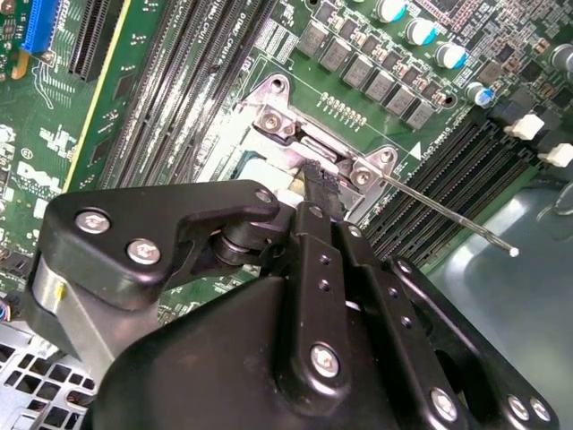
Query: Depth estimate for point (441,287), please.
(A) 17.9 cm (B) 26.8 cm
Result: (A)
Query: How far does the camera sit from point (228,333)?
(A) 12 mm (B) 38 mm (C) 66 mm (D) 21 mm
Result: (C)
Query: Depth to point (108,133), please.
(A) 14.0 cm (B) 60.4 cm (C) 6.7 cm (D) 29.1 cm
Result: (A)
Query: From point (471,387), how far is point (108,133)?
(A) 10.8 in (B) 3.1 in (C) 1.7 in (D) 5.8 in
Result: (D)
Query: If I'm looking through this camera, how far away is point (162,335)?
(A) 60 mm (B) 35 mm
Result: (A)
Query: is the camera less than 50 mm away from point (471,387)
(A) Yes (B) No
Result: (B)
